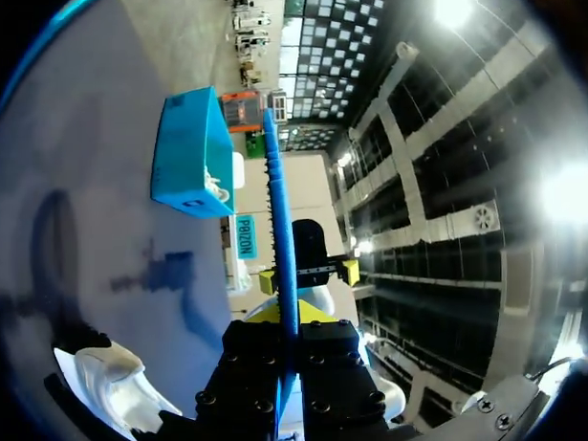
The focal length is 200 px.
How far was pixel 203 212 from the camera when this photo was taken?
61.8 cm

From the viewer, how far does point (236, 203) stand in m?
2.496

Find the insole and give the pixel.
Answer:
(279, 230)

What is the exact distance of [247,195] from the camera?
2550 mm

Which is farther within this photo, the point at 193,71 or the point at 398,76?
the point at 398,76

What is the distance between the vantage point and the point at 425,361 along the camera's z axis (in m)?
4.066

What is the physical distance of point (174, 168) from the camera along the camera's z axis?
382 millimetres

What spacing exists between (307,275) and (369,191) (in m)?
7.168

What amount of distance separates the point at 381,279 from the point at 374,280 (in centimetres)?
39.3

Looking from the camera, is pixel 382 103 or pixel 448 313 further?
pixel 382 103

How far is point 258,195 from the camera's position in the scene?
8.460ft

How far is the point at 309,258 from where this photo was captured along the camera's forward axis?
32.6cm

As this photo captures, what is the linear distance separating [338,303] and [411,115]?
223.67 inches

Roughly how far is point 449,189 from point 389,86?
3947mm

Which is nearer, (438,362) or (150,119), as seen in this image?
(150,119)

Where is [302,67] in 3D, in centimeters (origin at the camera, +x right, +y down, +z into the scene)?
(32.3, -547.2, 571.1)

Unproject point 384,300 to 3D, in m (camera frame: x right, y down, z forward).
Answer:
(3.287, 2.883, 6.366)

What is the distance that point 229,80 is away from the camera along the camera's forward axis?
481.8 centimetres
